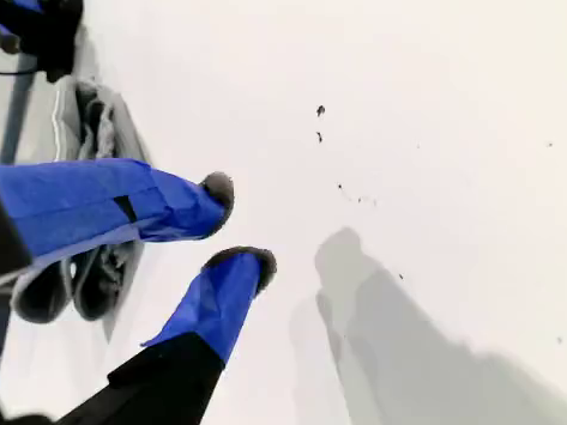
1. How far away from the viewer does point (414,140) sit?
136 mm.
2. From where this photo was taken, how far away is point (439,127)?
130 mm.
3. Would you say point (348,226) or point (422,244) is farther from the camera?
Point (348,226).
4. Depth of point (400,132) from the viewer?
141 mm.
